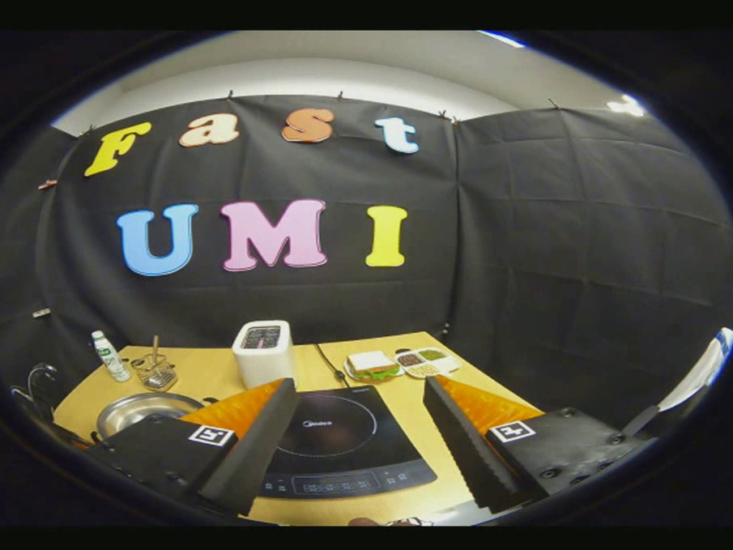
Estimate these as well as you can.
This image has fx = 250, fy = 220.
Is the cooktop at [339, 453] more distant from the camera than 13 cm? Answer yes or no.
Answer: Yes.
For this image, determine the depth of the spot at pixel [277, 467]. A rough figure will do.
Answer: 22 cm.
depth of the spot at pixel [302, 196]
A rough figure will do.
Answer: 85 cm.
Find the distance between the spot at pixel [277, 253] and the camera. A rough figure will do.
Answer: 86 cm.
How far back from the lens is the spot at pixel [394, 469]? A rough figure will do.
Answer: 23 cm.
How far is the spot at pixel [456, 395] from me, looking through this camera? A rough figure will do.
Answer: 11 cm.
Give me the depth of the spot at pixel [171, 228]. A rough figure will do.
Answer: 68 cm.
Is it more than 70 cm from the camera to the spot at pixel [368, 198]? Answer yes or no.
Answer: Yes.
